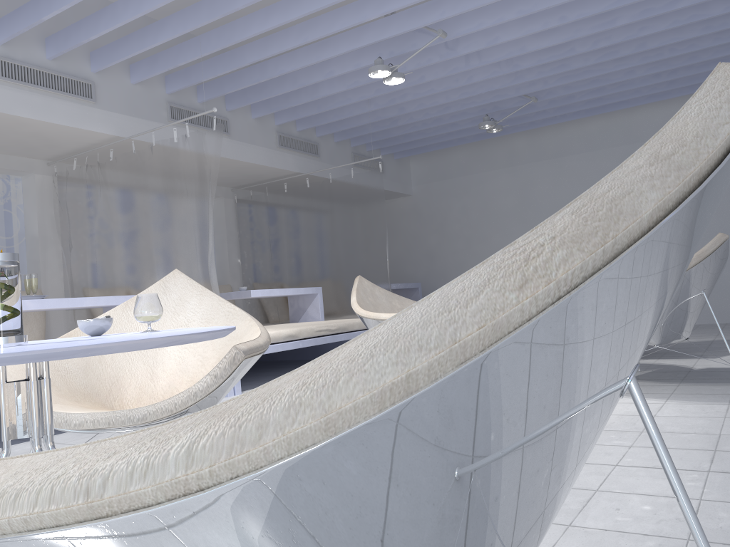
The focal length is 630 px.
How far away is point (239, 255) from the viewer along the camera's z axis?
7332 mm

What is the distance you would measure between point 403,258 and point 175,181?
15.8 ft

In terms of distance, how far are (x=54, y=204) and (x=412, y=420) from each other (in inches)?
222

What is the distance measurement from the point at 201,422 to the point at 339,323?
5049mm

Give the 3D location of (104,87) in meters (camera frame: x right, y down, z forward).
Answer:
(-1.99, -1.43, 4.84)

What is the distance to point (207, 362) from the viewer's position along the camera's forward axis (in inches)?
90.5

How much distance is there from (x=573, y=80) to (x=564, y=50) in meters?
0.71

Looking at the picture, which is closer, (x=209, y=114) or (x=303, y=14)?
(x=303, y=14)

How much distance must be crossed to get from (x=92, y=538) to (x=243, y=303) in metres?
7.05

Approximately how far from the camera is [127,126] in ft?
16.4

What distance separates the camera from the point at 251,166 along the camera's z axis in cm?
631

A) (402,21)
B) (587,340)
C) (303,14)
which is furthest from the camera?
(402,21)

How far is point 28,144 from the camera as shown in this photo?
4916 millimetres

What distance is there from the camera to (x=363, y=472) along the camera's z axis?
1.23 feet

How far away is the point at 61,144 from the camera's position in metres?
4.99

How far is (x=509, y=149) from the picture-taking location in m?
8.18

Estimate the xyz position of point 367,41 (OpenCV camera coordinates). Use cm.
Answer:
(2, -171, 467)

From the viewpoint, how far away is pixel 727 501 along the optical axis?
5.10 ft

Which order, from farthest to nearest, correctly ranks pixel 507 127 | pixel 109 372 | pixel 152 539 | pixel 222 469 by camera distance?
pixel 507 127 → pixel 109 372 → pixel 152 539 → pixel 222 469

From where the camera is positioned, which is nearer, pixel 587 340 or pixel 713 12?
pixel 587 340

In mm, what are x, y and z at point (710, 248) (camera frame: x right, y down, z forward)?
(1698, -124, 3107)

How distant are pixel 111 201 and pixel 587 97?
15.5ft
